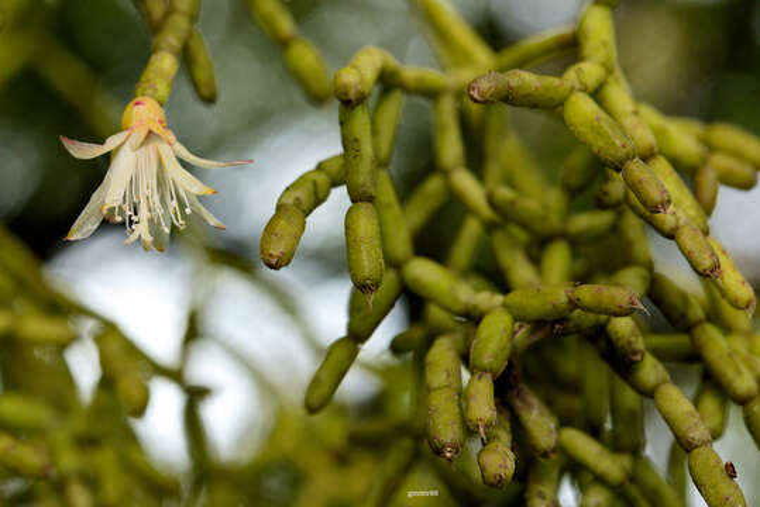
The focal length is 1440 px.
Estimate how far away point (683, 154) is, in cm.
15.9
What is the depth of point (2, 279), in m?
0.18
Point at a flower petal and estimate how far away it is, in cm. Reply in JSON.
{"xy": [202, 161], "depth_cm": 14.1}
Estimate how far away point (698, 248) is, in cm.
13.5
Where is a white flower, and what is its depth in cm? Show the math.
Pixel: (144, 179)
Edges: (143, 247), (144, 97)
Apparent size = √((144 - 143)² + (247 - 97)²) = 150 px
True size ≈ 1.5 cm
Depth = focal length × true size / apparent size = 1440 × 1.5 / 150 = 14.4 cm
